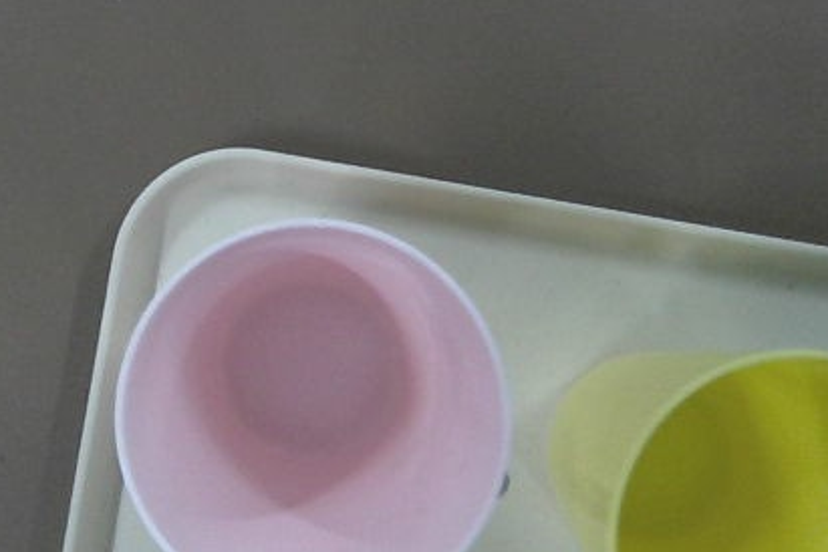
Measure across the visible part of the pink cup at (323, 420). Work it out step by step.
Real span ≈ 7.6 cm
Endpoints: (117, 420), (508, 420)
Span in the image = 508 - 117 = 391 px
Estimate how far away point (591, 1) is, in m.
0.273
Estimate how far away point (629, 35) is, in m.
0.273
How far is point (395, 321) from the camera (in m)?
0.262
